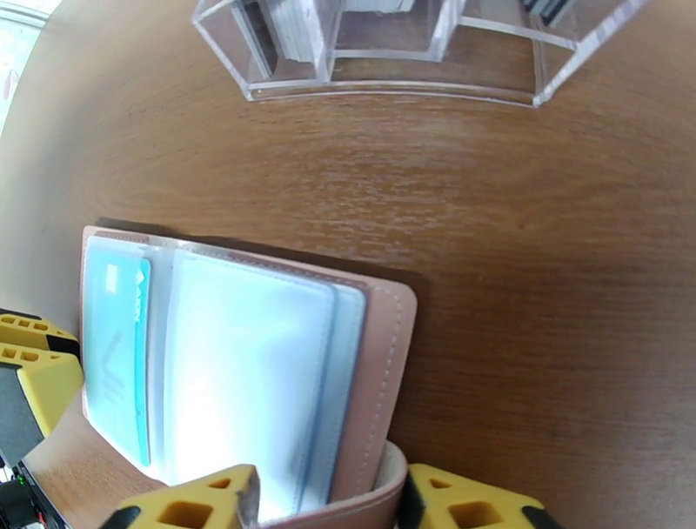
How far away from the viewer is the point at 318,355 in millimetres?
97

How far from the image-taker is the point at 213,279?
111 mm

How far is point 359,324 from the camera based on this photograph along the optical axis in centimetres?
9.3

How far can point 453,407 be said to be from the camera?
8.8cm

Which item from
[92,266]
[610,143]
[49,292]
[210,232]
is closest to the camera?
[610,143]

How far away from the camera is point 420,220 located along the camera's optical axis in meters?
0.090

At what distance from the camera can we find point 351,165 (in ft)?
0.317

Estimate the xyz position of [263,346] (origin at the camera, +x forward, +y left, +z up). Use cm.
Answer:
(10.4, 2.3, -1.7)

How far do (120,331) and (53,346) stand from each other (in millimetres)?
61

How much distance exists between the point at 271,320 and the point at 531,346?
7.0 centimetres

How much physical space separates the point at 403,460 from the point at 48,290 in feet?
0.786

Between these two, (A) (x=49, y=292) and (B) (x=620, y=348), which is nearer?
(B) (x=620, y=348)

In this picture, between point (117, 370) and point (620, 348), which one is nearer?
point (620, 348)

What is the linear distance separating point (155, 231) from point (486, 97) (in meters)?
0.125

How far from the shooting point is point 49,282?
18.3 centimetres

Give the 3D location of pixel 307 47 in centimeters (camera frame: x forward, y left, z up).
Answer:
(8.3, 0.9, 6.6)

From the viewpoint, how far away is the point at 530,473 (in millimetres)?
79
